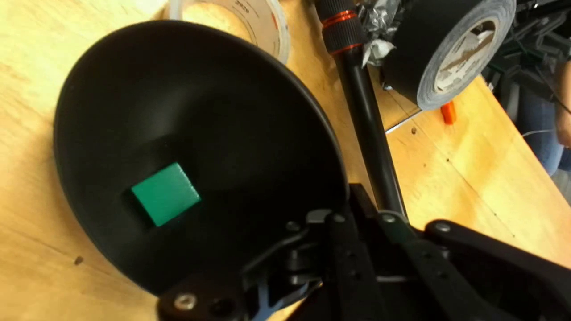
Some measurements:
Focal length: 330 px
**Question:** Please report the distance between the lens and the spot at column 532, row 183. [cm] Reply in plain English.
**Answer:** The depth of the spot at column 532, row 183 is 55.6 centimetres.

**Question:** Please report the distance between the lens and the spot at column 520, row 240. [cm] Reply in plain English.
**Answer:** The depth of the spot at column 520, row 240 is 53.9 centimetres.

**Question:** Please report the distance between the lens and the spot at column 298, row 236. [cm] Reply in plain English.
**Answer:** The depth of the spot at column 298, row 236 is 12.0 centimetres.

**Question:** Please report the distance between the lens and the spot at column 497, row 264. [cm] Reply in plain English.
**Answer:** The depth of the spot at column 497, row 264 is 10.4 centimetres.

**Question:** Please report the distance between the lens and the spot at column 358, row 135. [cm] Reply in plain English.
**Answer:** The depth of the spot at column 358, row 135 is 32.5 centimetres.

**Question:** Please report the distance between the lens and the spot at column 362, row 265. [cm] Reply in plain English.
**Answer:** The depth of the spot at column 362, row 265 is 9.2 centimetres.

